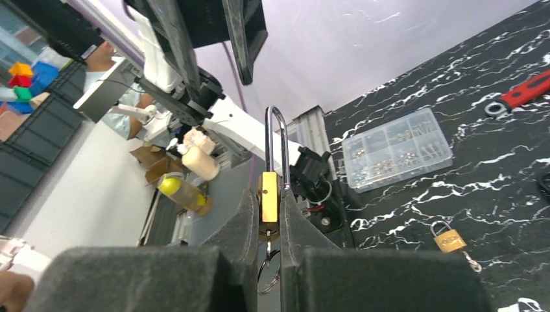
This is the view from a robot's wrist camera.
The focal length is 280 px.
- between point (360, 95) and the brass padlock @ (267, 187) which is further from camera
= point (360, 95)
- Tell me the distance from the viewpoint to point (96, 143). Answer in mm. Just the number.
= 2403
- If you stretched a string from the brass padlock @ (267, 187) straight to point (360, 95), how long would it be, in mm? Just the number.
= 744
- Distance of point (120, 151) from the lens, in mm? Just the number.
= 2581
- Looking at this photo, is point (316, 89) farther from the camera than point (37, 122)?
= No.
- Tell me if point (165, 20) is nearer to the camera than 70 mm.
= No.
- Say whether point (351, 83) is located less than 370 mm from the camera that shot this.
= No.
